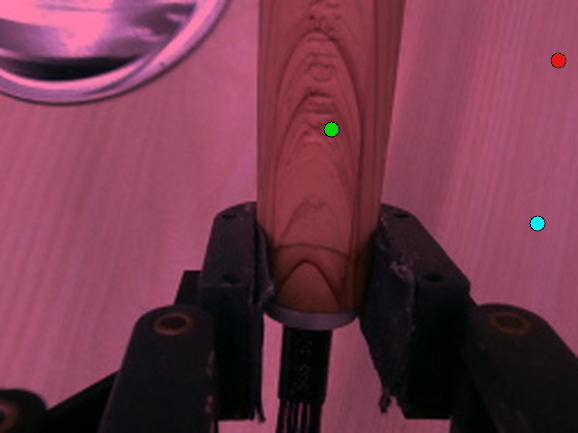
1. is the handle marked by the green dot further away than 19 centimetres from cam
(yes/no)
no
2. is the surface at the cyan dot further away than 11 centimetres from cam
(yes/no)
yes
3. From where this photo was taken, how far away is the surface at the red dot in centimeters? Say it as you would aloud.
twenty centimetres
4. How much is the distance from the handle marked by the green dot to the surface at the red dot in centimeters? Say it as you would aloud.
sixteen centimetres
